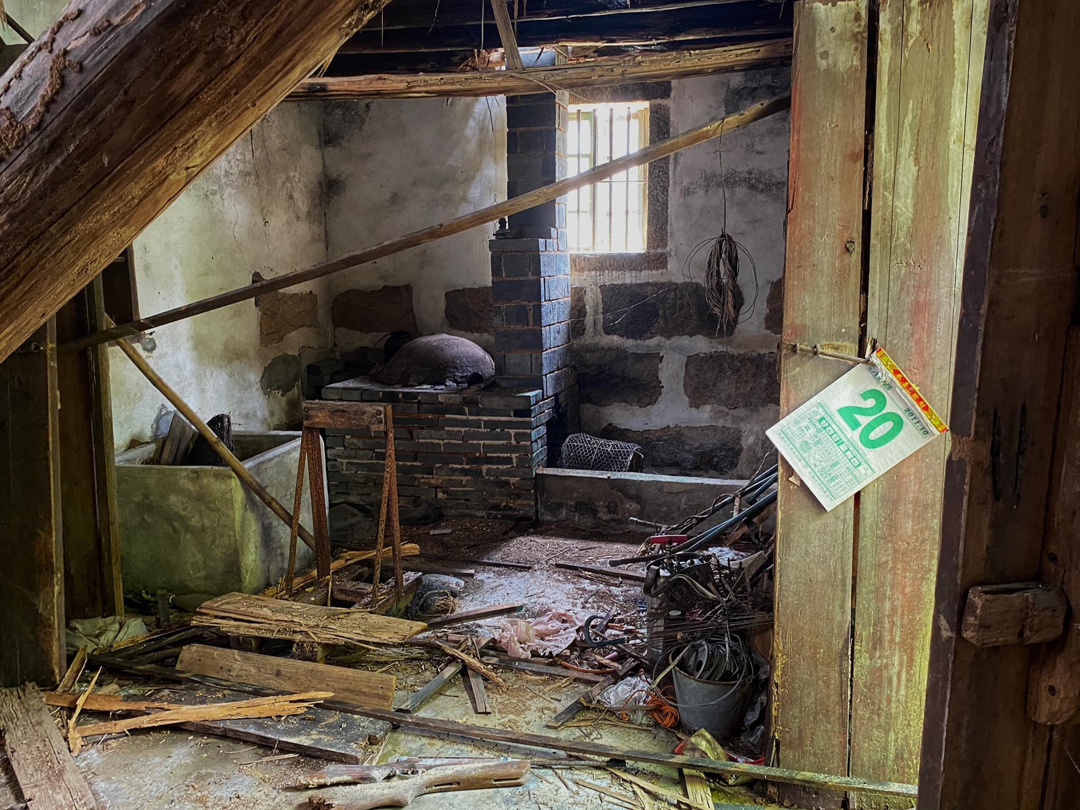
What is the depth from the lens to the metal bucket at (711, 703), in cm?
288.1
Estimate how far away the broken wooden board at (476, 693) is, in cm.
326.2
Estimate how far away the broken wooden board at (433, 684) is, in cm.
328.3
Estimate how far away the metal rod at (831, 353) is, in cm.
232.4
